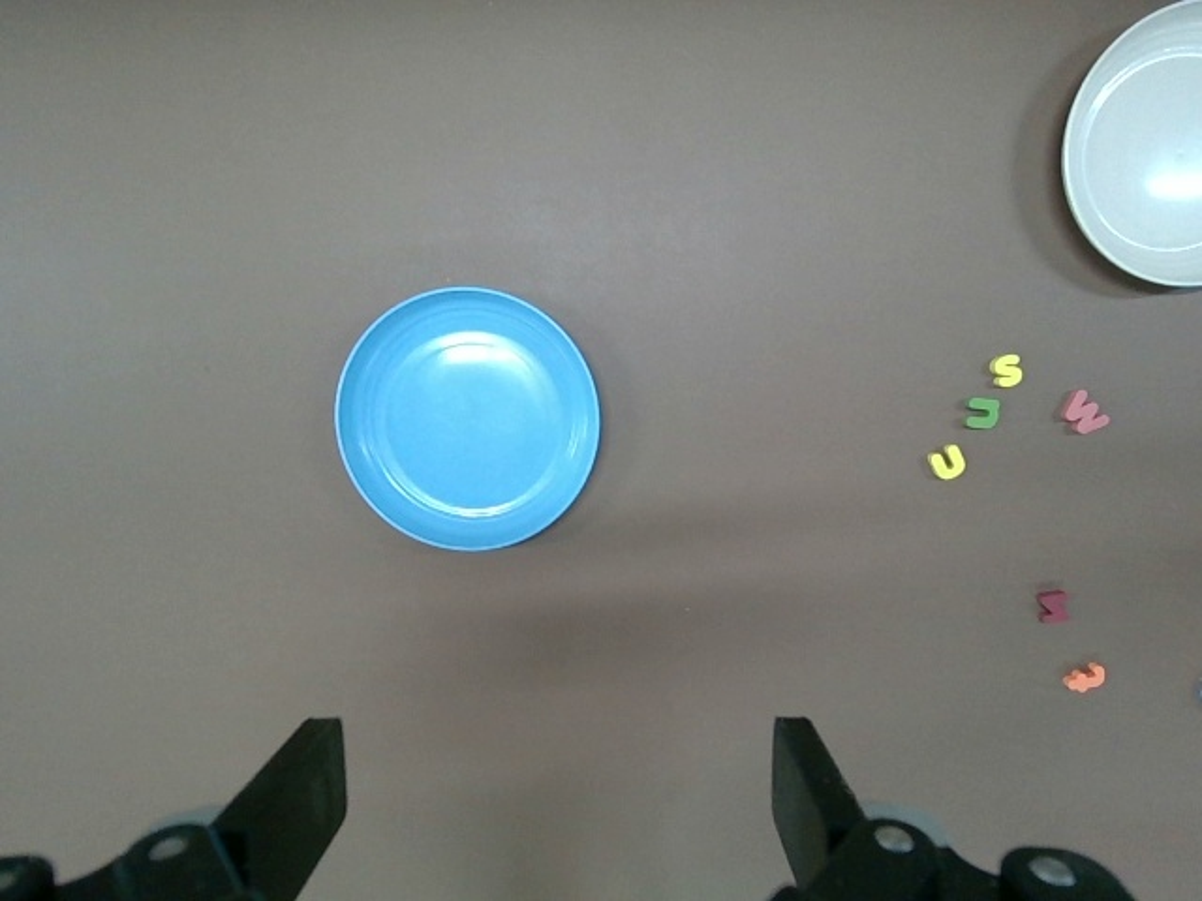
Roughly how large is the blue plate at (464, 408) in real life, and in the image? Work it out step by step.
Actual size ~ 19.9 cm
Edges: (373, 325), (561, 513)
Size in pixels = sqrt((561 - 373)**2 + (513 - 325)**2) = 266 px
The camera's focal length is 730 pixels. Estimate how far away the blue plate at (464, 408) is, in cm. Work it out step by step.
Distance from the camera = focal length * actual size / size in pixels = 730 * 19.9 / 266 = 54.6 cm
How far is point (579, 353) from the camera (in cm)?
53.4
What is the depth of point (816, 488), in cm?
57.5
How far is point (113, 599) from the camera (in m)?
0.59
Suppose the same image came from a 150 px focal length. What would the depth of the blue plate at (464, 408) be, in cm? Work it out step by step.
Distance from the camera = focal length * actual size / size in pixels = 150 * 19.9 / 266 = 11.2 cm
